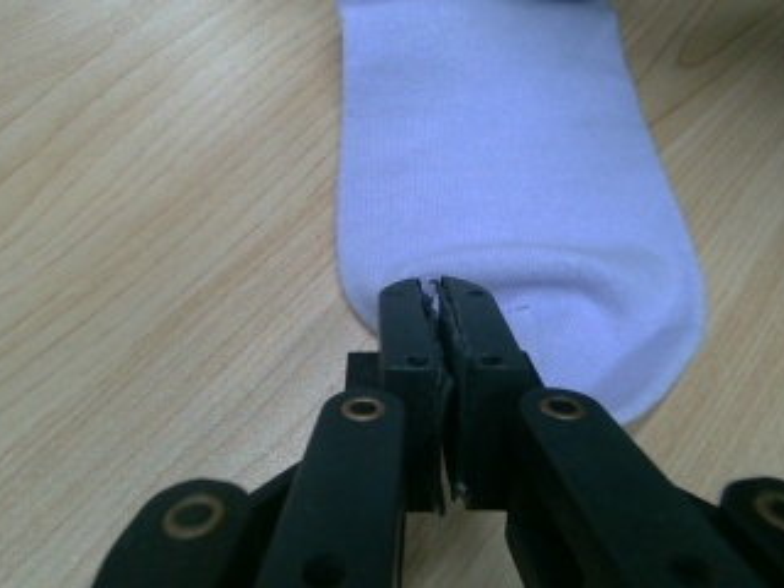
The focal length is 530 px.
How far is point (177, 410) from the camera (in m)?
0.107
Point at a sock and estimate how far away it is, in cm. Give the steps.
Position in the image: (505, 194)
Edge pixels: (339, 210), (679, 210)
Apparent size = 679 − 339 = 340 px
Physical size ≈ 8.5 cm
Depth = focal length × physical size / apparent size = 530 × 8.5 / 340 = 13.2 cm
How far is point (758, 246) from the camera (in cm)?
12.8
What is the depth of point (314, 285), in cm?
12.2
